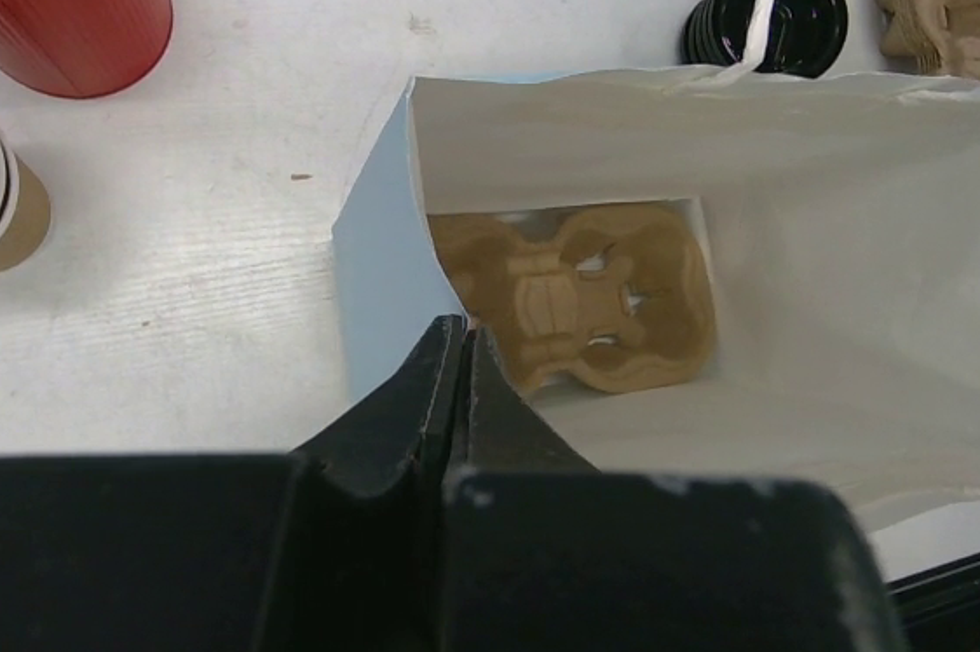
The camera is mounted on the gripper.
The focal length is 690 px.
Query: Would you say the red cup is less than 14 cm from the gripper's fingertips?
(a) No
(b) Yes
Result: (a)
